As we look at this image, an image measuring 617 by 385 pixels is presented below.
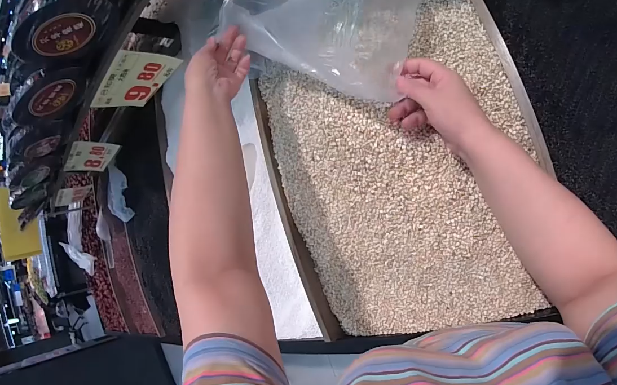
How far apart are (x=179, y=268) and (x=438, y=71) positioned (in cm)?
33.8

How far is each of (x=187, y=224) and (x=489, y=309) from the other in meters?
0.394

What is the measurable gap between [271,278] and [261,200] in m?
0.155

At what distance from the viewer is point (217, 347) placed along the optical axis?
0.860 ft

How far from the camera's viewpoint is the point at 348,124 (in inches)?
17.14

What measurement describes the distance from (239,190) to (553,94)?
14.97 inches

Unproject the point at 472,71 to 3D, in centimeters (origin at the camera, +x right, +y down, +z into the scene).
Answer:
(19.4, -15.3, 37.3)

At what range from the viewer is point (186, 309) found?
0.311 metres

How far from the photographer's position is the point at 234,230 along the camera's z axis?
13.90 inches

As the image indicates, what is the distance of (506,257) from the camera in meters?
0.387

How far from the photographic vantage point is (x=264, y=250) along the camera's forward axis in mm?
665

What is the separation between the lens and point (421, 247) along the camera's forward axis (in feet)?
1.493

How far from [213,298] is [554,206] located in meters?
0.333

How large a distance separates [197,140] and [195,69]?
0.325ft

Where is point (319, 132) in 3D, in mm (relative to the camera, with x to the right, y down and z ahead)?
(14, -84, 483)

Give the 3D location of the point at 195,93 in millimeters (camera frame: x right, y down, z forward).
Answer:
(-137, -117, 387)

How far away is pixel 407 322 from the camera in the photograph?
0.488 metres

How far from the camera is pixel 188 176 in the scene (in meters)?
0.363
